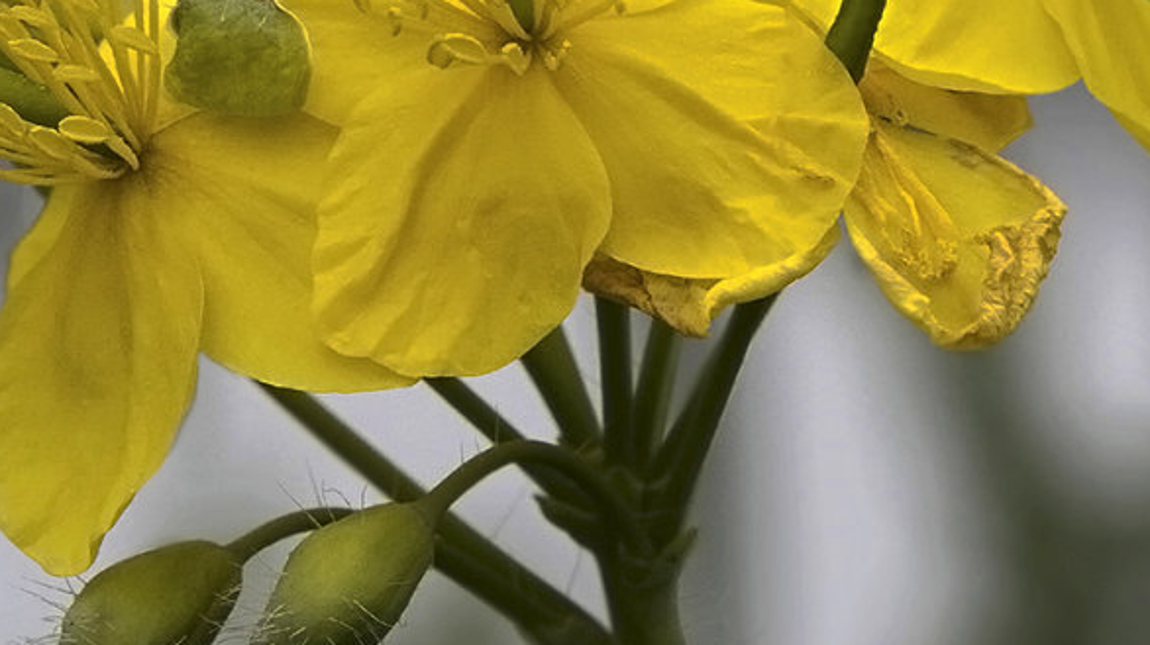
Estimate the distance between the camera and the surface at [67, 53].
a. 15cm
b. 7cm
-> b
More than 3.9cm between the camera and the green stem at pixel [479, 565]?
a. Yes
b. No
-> a
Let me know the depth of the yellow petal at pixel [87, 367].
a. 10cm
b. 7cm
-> b
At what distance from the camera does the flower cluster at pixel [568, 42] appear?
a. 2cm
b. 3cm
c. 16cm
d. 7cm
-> d
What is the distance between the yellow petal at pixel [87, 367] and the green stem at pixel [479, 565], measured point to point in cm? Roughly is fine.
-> 1cm
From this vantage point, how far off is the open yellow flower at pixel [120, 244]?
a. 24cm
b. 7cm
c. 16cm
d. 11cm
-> b
